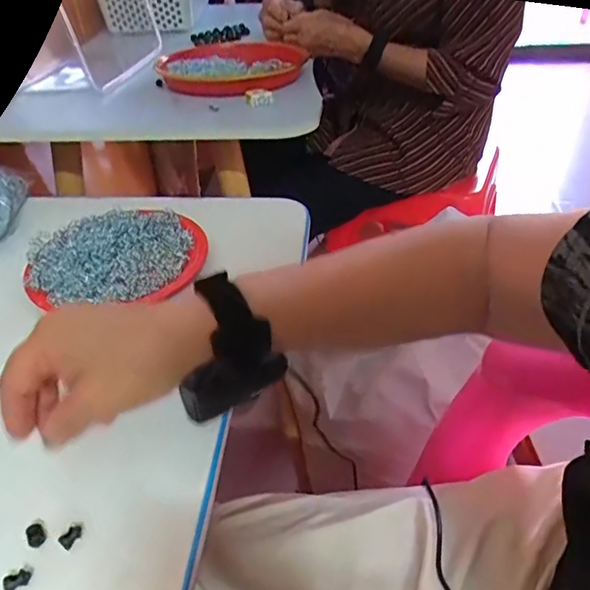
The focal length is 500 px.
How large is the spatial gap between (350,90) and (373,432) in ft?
1.841

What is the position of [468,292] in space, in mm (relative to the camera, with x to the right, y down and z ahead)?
(116, -2, 330)

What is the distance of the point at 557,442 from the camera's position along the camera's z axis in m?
0.469

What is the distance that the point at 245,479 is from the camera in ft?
3.019

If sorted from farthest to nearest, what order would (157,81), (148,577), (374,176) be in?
(374,176)
(157,81)
(148,577)

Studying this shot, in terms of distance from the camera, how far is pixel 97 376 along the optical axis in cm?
27.7

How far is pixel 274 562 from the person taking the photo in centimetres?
39.6

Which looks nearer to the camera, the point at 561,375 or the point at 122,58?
the point at 561,375

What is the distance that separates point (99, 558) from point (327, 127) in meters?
0.926

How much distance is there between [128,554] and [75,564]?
0.094ft

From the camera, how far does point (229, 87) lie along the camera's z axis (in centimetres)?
63.5

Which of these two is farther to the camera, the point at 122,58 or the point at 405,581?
the point at 122,58

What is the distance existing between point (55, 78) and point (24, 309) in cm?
73.9

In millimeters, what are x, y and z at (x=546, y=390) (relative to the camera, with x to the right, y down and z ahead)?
(210, 80, 413)

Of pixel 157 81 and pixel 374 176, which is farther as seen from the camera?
pixel 374 176

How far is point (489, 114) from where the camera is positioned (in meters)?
0.919

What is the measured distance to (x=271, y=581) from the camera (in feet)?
1.270

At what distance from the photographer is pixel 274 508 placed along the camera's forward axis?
1.436ft

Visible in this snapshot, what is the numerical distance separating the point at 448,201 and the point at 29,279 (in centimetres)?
79.8

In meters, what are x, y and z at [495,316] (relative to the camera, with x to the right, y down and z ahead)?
(0.136, 0.015, 0.336)

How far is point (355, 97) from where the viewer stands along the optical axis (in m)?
0.851

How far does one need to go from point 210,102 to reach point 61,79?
53.7 centimetres

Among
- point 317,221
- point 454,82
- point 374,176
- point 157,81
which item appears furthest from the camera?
point 317,221
